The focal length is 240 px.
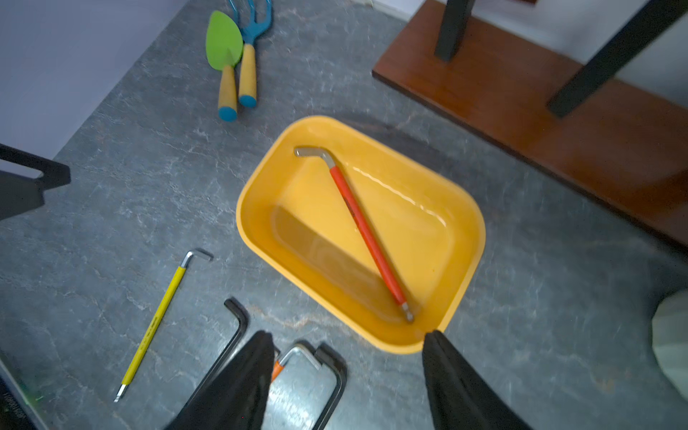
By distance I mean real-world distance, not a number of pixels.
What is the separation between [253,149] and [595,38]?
17.67 inches

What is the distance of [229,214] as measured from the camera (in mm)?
339

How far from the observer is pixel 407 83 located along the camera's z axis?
0.338 m

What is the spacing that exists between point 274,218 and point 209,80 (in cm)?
26.3

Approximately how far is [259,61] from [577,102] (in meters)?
0.440

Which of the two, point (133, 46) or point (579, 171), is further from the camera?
point (133, 46)

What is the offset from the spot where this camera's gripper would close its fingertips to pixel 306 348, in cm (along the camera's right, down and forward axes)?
(-4.4, 9.9, 18.7)

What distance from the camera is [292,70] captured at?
387 millimetres

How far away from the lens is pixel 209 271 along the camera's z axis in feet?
1.054

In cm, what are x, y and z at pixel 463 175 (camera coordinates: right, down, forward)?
(15.5, -4.3, 31.0)

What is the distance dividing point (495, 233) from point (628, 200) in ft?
0.456

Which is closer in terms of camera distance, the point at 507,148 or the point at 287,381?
the point at 287,381

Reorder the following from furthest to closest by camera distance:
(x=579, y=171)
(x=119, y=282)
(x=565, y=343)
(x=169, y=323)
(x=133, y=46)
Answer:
(x=133, y=46)
(x=119, y=282)
(x=169, y=323)
(x=579, y=171)
(x=565, y=343)

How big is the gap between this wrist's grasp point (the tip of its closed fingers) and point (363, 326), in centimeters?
14.6

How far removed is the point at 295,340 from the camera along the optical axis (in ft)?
0.943

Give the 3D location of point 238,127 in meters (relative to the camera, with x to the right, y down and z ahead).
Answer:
(-0.163, -0.121, 0.373)

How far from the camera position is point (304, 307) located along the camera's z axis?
0.295 meters

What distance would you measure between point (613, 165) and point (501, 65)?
0.172 m

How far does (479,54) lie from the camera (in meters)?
0.334

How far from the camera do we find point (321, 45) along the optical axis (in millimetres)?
392

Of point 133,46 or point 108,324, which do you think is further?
point 133,46

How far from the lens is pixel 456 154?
31.8 centimetres

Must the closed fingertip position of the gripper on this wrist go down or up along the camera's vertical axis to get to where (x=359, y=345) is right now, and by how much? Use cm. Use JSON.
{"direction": "down", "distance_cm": 9.3}

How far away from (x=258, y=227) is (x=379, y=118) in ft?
0.714

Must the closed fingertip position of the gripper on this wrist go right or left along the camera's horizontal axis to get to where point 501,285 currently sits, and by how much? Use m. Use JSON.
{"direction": "right", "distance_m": 0.179}

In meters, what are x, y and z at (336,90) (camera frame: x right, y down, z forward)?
(-0.011, -0.172, 0.367)

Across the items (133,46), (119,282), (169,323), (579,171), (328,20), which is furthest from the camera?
(133,46)
